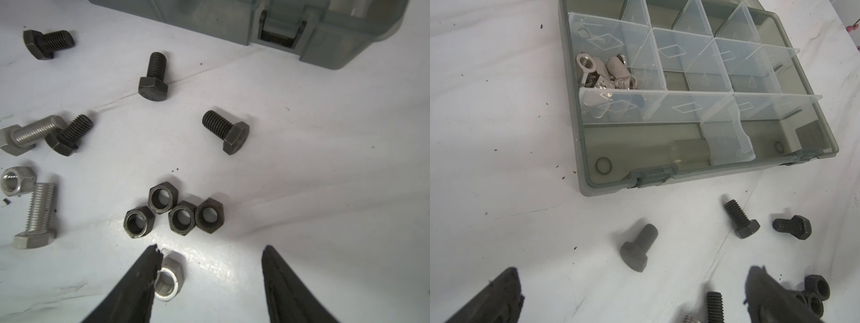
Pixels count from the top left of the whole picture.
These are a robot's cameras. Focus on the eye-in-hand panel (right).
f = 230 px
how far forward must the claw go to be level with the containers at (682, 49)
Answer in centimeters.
19.9
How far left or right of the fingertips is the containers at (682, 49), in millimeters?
54 right
